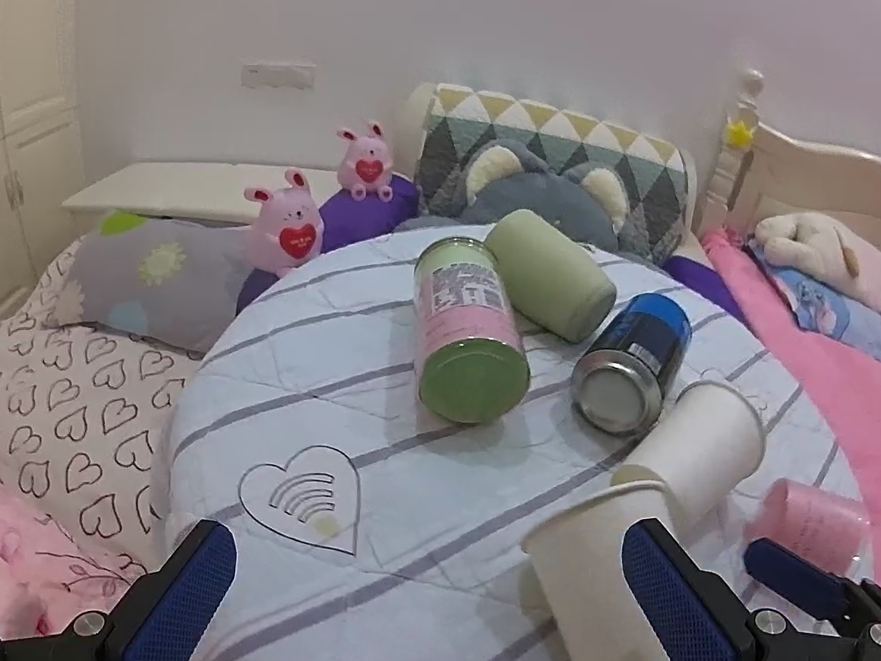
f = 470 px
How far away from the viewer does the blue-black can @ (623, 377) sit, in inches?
Approx. 10.7 inches.
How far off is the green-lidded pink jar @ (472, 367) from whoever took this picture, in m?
Approx. 0.258 metres.
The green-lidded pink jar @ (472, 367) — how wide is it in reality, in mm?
Approx. 59 millimetres.
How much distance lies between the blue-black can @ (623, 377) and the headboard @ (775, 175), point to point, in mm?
Approx. 1225 millimetres.
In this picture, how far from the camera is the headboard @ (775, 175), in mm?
Approx. 930 millimetres.
